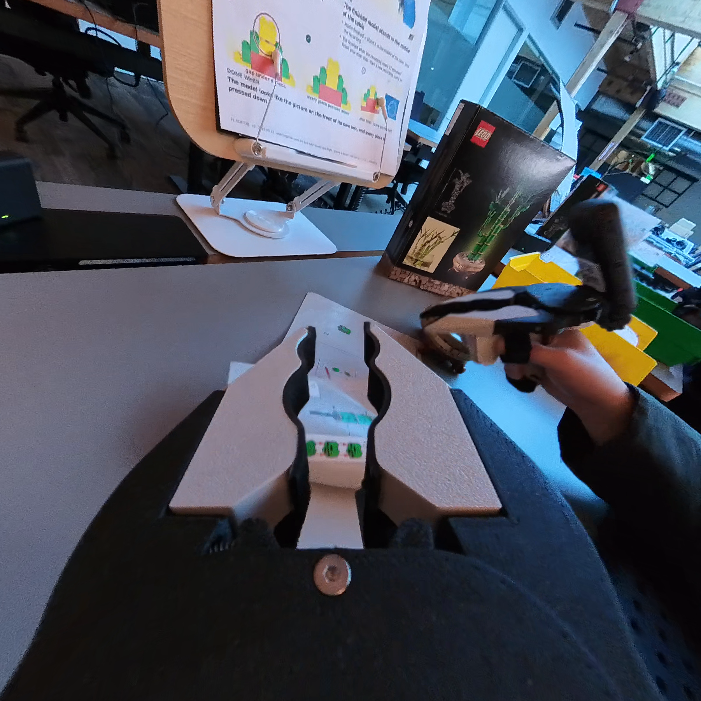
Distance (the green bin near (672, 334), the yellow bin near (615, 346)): 0.388 m
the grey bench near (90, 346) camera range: 0.254 m
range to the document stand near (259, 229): 0.490 m
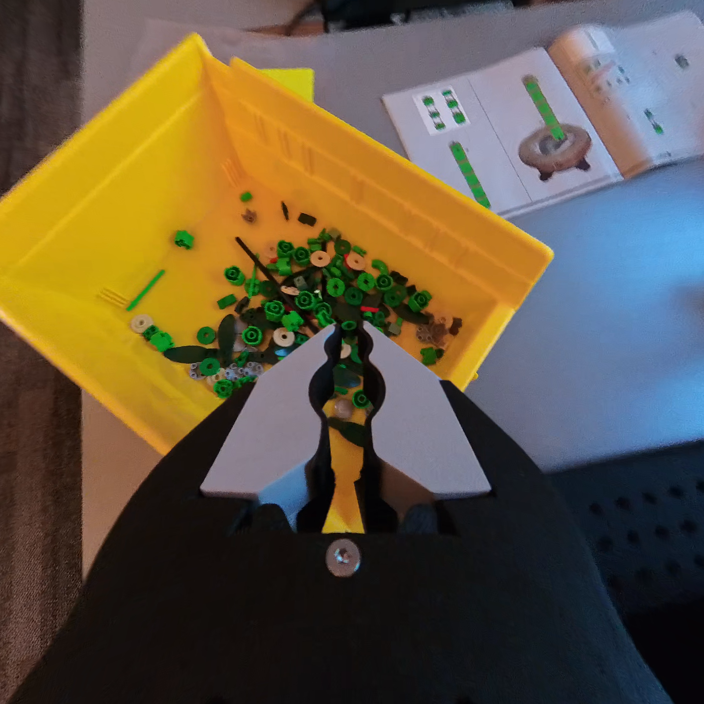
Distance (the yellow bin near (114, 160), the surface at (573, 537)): 0.300 m
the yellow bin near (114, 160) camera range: 0.201 m
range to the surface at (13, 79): 1.193 m
